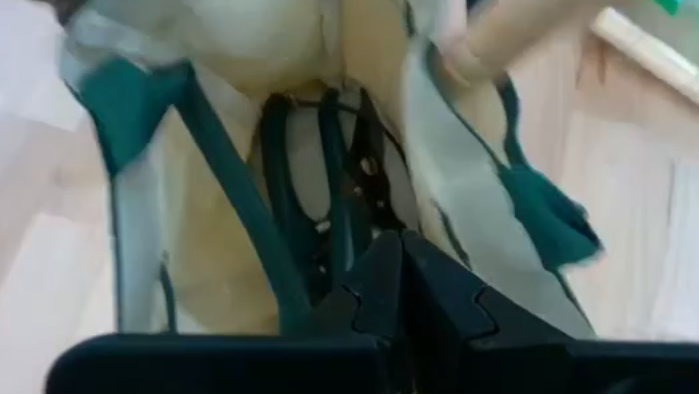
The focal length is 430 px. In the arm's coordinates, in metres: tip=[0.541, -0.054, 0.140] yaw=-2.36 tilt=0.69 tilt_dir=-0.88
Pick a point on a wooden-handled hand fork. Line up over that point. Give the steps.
Wooden-handled hand fork: at (672, 56)
Spot straight below the gripper: (359, 289)
Gap right in the picture: about 0.195 m
Gap up in the picture: about 0.137 m
Picture right, in the arm's axes = (cos(yaw), sin(yaw)) = (cos(-2.36), sin(-2.36)) = (-0.710, -0.704)
Picture up, in the arm's axes = (-sin(yaw), cos(yaw)) = (0.704, -0.710)
Move = gap right * picture right + gap up * picture up = 0.195 * (-0.710, -0.704) + 0.137 * (0.704, -0.710) = (-0.042, -0.235) m
Target = tip + move = (0.541, -0.054) + (-0.042, -0.235) = (0.499, -0.289) m
Length of the move = sqrt((-0.042)^2 + (-0.235)^2) = 0.239 m
Lined up already (within 0.02 m)? 0.239 >= 0.02, so no
